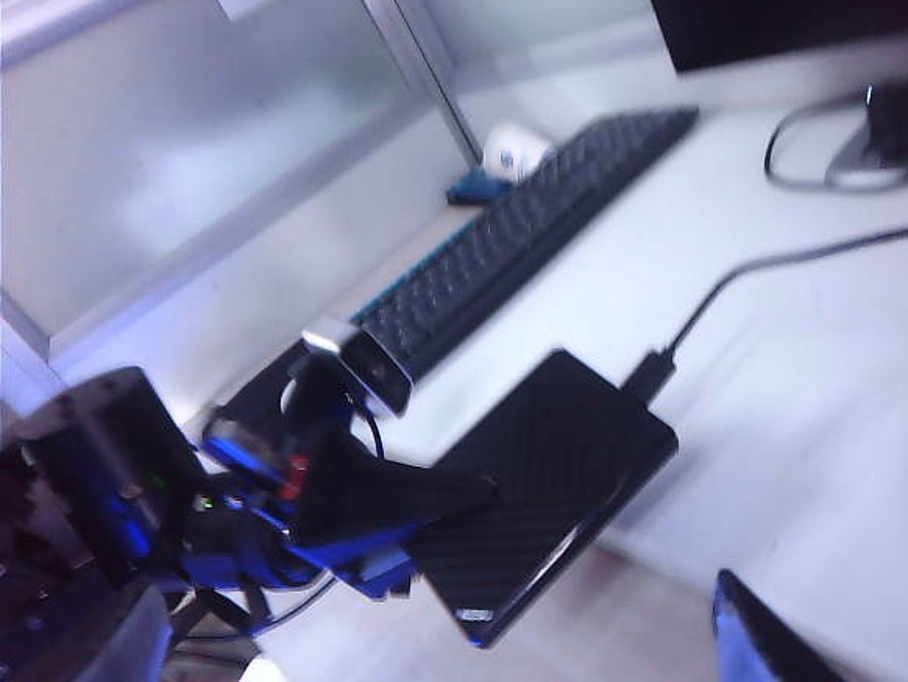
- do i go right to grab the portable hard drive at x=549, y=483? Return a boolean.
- True
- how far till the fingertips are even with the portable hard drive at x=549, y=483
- 15.7 centimeters from the fingertips.
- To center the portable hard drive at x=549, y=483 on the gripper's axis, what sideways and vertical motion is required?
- The gripper should go 2.3 centimeters right and 14.1 centimeters down.
